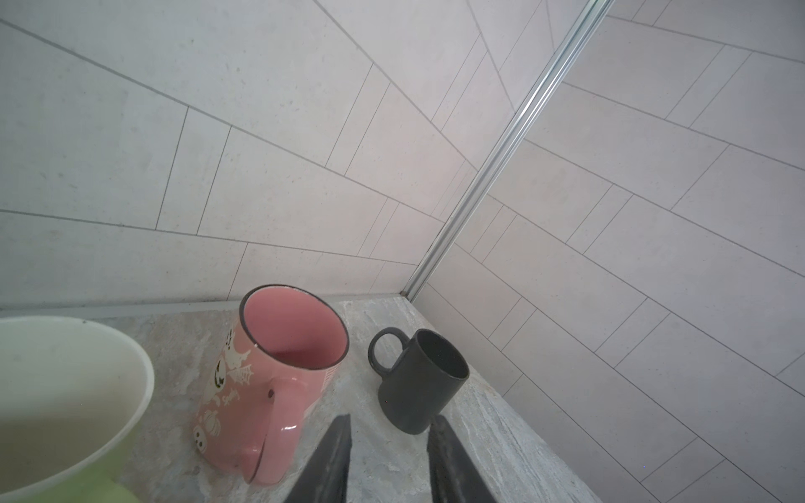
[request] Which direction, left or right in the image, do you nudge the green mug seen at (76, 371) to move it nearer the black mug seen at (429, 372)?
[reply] Right.
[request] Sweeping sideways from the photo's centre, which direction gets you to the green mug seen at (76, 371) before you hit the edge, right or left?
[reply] Left.
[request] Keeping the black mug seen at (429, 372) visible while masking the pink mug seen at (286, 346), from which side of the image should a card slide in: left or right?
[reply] Left.
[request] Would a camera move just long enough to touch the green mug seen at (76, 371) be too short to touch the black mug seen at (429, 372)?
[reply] Yes.
